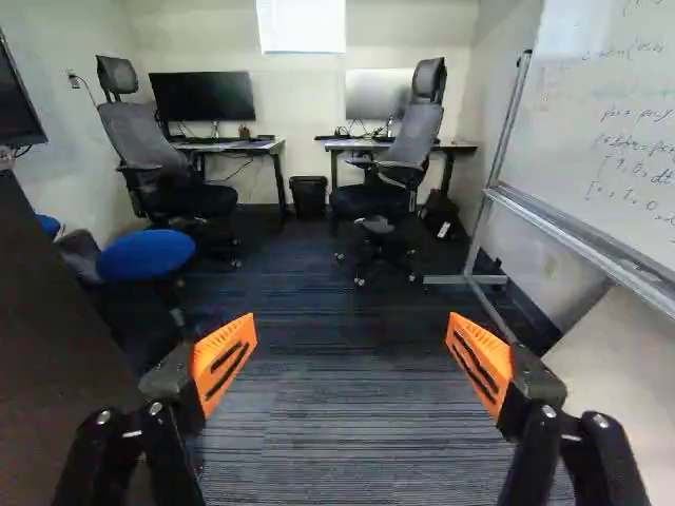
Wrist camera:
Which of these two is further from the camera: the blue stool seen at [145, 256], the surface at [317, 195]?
the surface at [317, 195]

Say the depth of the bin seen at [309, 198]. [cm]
253.7 centimetres

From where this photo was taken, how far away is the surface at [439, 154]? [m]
2.505 metres

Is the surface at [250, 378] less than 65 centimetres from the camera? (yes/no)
no

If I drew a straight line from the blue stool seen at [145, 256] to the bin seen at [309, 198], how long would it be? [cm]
180.5 centimetres

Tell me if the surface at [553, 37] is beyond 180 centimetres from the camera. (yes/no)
no

